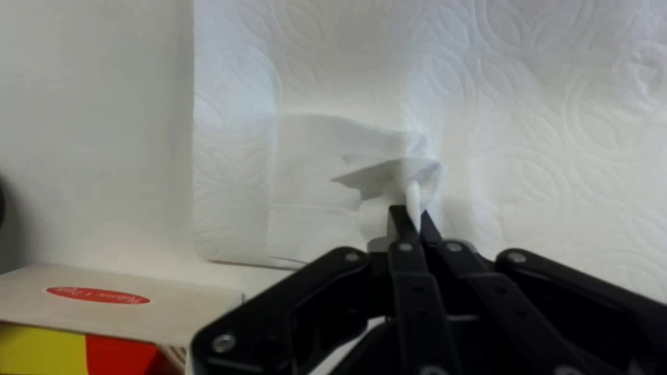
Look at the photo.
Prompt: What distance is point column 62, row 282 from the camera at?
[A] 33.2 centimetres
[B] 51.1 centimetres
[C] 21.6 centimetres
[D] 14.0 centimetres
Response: C

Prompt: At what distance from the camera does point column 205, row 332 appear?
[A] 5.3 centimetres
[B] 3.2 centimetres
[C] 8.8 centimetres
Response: C

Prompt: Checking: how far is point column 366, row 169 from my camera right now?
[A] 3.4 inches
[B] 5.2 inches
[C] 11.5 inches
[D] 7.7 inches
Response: D

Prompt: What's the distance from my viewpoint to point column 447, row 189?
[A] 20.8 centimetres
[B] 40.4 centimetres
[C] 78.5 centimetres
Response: A

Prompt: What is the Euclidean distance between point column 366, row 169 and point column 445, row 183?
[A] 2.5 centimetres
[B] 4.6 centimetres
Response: B

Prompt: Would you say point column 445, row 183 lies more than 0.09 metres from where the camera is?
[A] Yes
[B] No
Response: A

